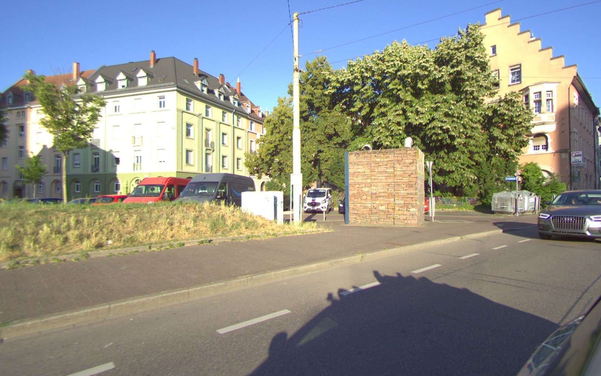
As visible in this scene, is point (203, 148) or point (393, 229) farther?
point (203, 148)

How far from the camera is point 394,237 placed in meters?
9.81

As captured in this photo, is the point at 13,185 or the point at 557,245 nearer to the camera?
the point at 557,245

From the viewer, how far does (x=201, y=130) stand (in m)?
42.3

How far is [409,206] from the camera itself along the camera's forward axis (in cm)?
1476

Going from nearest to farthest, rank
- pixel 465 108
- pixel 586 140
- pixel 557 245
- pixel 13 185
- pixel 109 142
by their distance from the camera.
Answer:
pixel 557 245 → pixel 465 108 → pixel 586 140 → pixel 109 142 → pixel 13 185

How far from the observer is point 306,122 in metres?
32.7

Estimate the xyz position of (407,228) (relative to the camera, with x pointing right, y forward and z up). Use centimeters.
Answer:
(424, 1275, -155)

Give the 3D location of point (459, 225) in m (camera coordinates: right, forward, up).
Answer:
(6.91, 13.96, -1.55)

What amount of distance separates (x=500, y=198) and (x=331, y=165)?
13.9 m

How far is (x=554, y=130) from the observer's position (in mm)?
30754

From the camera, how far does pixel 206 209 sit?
10.4 m

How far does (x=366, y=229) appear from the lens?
12199 mm

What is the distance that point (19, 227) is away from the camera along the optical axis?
6763 mm

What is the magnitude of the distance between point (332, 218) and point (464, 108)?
13266mm

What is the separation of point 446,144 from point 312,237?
809 inches

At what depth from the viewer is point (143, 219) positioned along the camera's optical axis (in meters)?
8.59

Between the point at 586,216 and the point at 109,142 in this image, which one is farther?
the point at 109,142

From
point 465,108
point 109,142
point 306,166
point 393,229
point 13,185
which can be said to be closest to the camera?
point 393,229

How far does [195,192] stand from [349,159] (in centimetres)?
753

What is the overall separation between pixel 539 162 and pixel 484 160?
13.0 feet

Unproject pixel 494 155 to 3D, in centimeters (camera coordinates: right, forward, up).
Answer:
(1633, 2698, 267)

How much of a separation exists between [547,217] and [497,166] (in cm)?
1883
